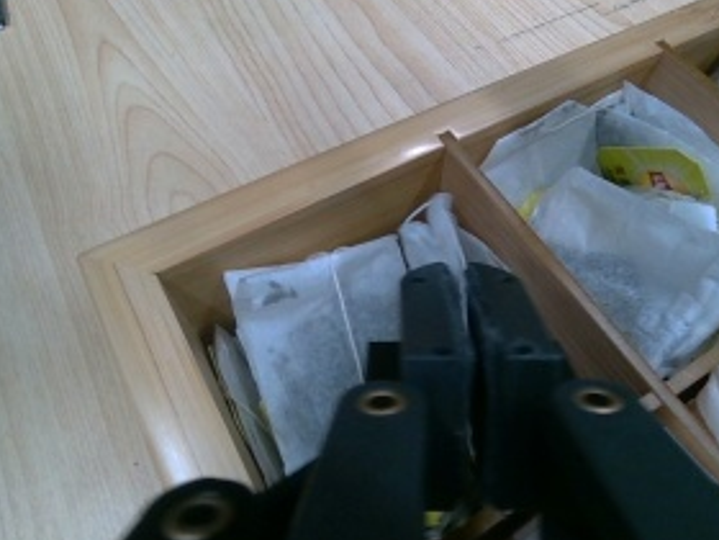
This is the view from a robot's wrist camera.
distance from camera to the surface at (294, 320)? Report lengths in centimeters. 12cm.
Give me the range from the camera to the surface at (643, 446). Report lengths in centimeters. 6cm.
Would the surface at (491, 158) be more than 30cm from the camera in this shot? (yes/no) No.
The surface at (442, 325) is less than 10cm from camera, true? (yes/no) Yes.
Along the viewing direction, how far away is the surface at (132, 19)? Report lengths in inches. 10in.
